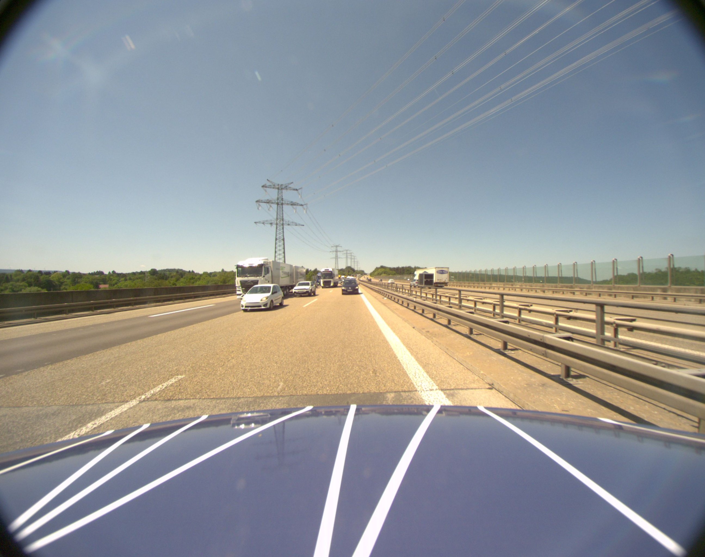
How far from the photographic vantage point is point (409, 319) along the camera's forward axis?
9325 millimetres

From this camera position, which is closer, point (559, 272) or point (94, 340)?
point (94, 340)

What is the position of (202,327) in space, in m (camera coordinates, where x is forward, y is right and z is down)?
(9.91, -6.05, 1.85)

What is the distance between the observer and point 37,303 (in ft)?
42.1

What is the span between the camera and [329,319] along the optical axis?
10.7 metres

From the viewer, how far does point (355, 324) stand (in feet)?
29.7

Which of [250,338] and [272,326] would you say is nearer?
[250,338]

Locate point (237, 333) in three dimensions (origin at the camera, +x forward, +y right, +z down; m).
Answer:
(8.61, -4.05, 1.79)

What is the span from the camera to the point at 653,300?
63.6 ft

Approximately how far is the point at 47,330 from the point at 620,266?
3902 centimetres

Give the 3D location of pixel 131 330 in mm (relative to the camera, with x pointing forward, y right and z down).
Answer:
(9605, -8618, 1926)

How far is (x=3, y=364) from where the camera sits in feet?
19.2

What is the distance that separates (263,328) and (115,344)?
415cm

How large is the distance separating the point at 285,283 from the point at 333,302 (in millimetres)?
10791

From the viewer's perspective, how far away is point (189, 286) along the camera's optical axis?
82.4 feet

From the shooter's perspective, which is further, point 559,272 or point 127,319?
point 559,272

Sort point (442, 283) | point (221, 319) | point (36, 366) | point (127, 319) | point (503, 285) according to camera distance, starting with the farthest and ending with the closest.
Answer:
point (442, 283)
point (503, 285)
point (127, 319)
point (221, 319)
point (36, 366)

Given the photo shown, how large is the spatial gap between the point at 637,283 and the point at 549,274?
10.0 meters

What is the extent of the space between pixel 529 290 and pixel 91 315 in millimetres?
42486

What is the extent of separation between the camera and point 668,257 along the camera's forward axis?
1902 centimetres

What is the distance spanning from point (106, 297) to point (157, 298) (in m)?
2.99

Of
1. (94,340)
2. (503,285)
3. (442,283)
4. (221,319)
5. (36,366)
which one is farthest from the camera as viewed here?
(442,283)

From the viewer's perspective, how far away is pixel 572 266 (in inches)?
1086
